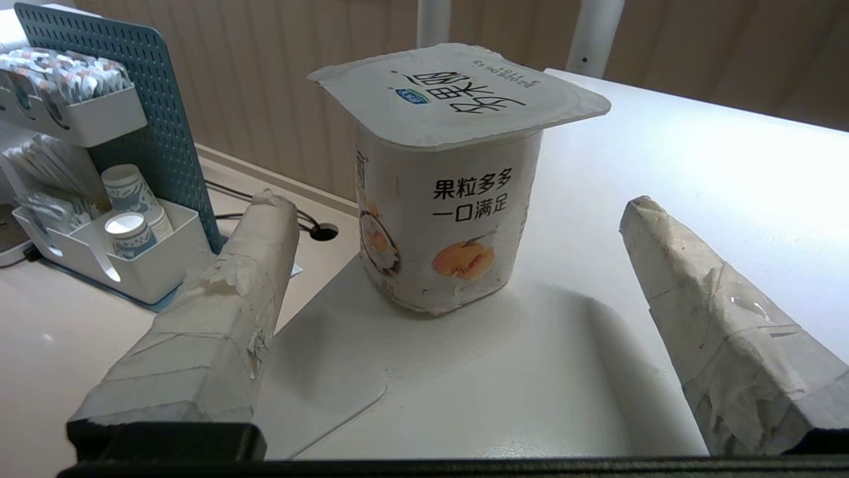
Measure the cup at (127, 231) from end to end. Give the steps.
Physical size ≈ 7.1 cm
Endpoints: (118, 214), (140, 253)
Size in the image = √((140 − 118)² + (253 − 214)²) = 45 px
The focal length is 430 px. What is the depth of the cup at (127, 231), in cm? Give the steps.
Distance = focal length × physical size ÷ size in the image = 430 × 7.1 ÷ 45 = 67.8 cm
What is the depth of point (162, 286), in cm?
72.3
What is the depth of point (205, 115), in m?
1.02
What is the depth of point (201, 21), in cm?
86.0
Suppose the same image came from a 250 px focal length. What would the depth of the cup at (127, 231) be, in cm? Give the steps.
Distance = focal length × physical size ÷ size in the image = 250 × 7.1 ÷ 45 = 39.4 cm
